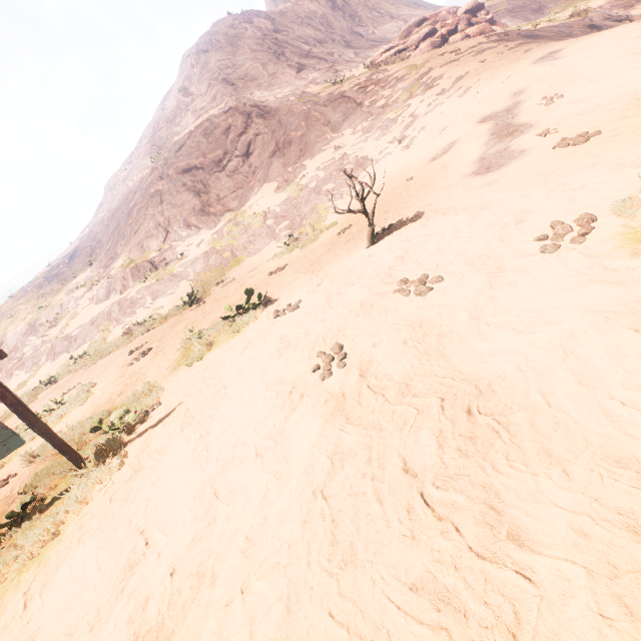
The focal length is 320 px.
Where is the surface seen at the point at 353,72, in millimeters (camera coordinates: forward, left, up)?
(28688, -2914, 22188)

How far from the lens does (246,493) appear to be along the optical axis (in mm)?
3002

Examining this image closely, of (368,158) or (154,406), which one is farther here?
(368,158)

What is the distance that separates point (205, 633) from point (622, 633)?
225 centimetres

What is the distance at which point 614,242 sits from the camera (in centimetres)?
346

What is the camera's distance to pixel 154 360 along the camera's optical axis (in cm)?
920

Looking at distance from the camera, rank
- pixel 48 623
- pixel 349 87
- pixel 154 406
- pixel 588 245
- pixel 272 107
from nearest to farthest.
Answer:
1. pixel 48 623
2. pixel 588 245
3. pixel 154 406
4. pixel 349 87
5. pixel 272 107

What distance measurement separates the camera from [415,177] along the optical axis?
466 inches

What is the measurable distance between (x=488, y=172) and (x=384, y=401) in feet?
26.0

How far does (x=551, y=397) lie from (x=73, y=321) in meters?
27.6

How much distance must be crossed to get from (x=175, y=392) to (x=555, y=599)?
6.11 m

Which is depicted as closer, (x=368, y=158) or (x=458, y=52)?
(x=368, y=158)

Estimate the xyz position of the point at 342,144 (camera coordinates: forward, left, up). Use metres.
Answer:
(18.70, -1.26, 10.26)

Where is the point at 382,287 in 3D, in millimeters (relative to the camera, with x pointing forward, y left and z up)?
(5551, -1067, 564)

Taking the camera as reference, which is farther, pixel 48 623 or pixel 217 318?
pixel 217 318

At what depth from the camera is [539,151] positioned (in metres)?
7.69

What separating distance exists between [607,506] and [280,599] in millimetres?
1963

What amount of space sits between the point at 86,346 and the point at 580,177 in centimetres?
2318

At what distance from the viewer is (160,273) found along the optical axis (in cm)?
1933

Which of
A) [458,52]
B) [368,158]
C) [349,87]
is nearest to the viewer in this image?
[368,158]

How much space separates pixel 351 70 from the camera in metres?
29.6

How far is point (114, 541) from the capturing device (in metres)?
3.34

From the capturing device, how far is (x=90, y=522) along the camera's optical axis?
3.81 meters
